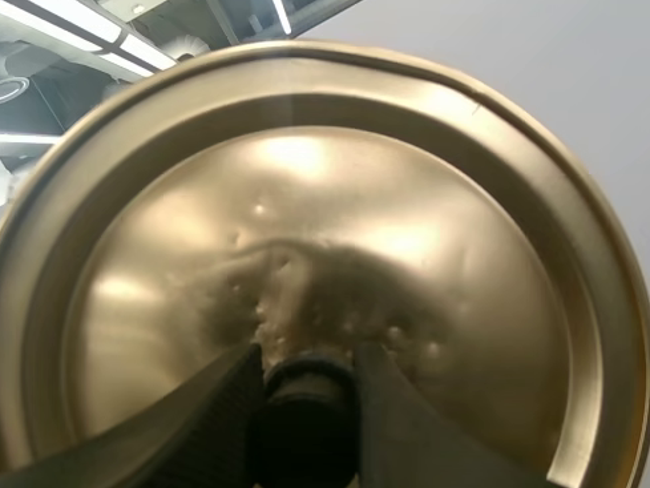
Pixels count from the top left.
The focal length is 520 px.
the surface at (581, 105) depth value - 14 inches
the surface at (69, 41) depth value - 93 inches
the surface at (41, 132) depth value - 108 inches
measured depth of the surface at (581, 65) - 14 inches
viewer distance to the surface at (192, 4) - 123 inches
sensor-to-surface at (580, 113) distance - 14 inches
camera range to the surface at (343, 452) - 4 inches
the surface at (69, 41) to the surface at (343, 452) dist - 106 inches
